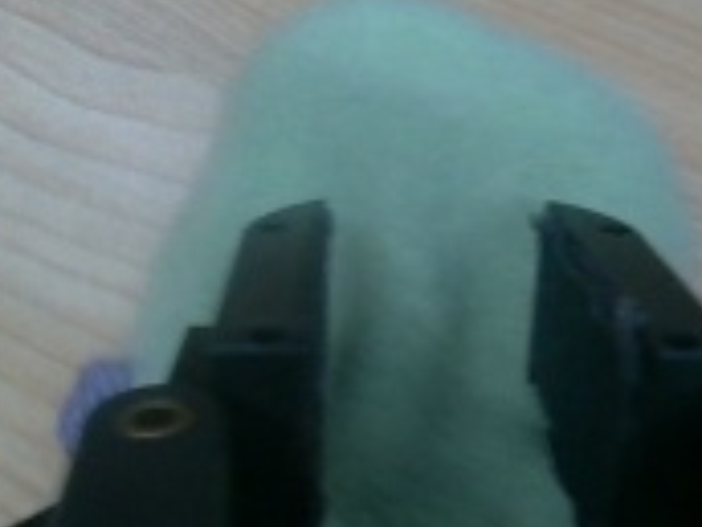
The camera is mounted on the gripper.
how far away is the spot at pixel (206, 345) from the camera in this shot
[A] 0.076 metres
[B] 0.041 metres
[A] 0.076 metres
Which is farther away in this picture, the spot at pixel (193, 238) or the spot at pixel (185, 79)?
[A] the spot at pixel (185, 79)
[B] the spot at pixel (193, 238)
[A] the spot at pixel (185, 79)
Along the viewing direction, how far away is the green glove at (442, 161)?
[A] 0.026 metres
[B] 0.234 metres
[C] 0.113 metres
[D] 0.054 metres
[C] 0.113 metres
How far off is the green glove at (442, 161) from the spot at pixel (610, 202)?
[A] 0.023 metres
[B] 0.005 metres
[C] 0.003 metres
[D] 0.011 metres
[A] 0.023 metres
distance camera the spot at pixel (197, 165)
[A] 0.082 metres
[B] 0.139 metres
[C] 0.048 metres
[B] 0.139 metres
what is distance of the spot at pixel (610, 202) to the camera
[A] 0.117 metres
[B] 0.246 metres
[A] 0.117 metres
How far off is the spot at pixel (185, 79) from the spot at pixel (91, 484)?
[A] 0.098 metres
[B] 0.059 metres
[A] 0.098 metres
